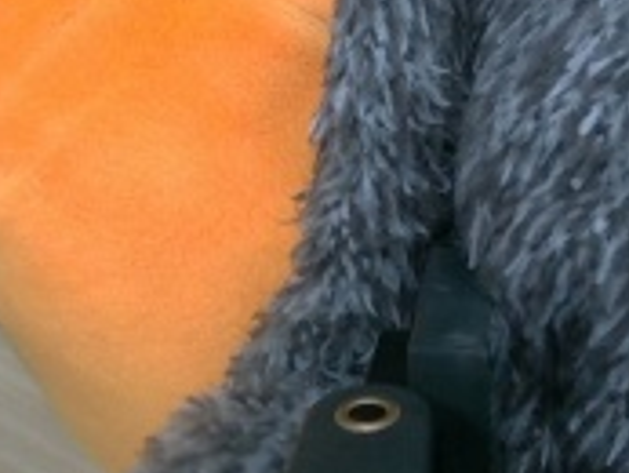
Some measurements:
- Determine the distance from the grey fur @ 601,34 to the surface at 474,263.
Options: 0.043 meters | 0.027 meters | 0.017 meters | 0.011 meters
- 0.027 meters
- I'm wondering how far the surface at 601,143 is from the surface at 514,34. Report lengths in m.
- 0.016 meters.
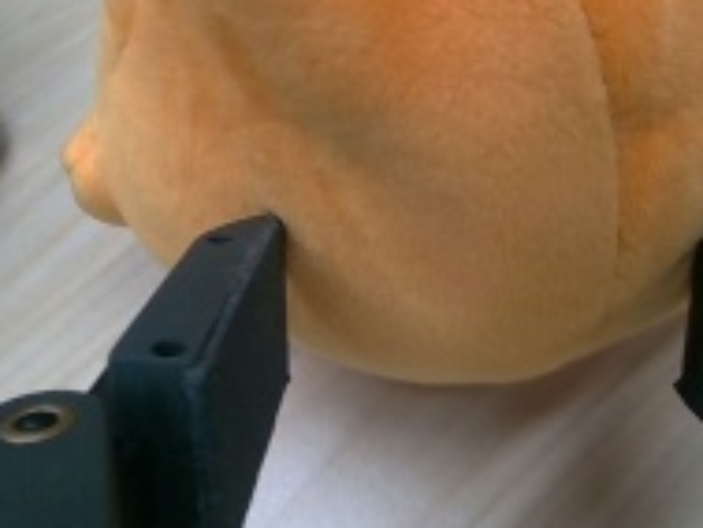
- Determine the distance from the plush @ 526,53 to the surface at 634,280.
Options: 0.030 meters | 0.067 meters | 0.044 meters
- 0.030 meters
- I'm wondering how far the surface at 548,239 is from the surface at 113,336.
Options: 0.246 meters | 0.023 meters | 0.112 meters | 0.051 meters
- 0.112 meters
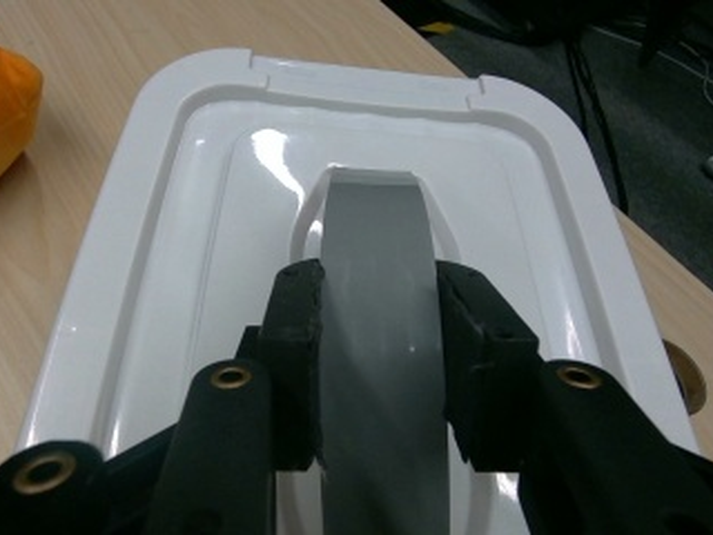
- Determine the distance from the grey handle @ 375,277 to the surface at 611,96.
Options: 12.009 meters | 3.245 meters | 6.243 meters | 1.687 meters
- 1.687 meters
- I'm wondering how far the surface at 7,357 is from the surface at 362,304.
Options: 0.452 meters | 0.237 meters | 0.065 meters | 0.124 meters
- 0.237 meters
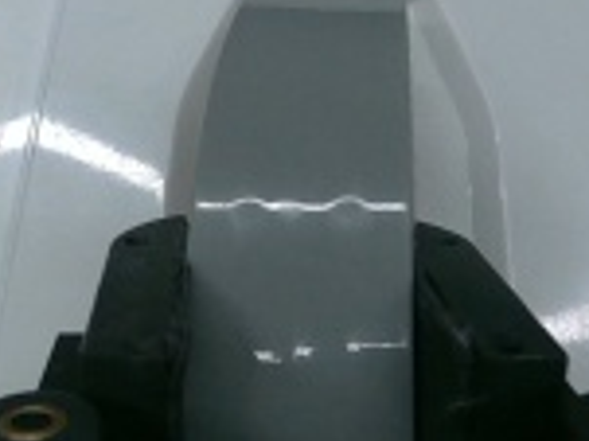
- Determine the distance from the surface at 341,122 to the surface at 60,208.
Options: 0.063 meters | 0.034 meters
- 0.063 meters
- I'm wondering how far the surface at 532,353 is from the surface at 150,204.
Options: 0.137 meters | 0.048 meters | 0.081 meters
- 0.081 meters
